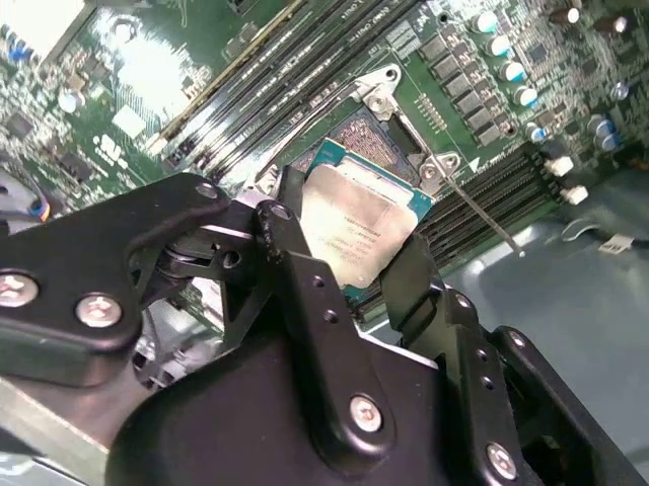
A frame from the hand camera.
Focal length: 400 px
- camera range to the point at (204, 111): 201 mm
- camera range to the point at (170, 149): 207 mm
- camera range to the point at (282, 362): 72 mm
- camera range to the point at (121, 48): 188 mm
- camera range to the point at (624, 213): 200 mm
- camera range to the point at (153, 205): 90 mm
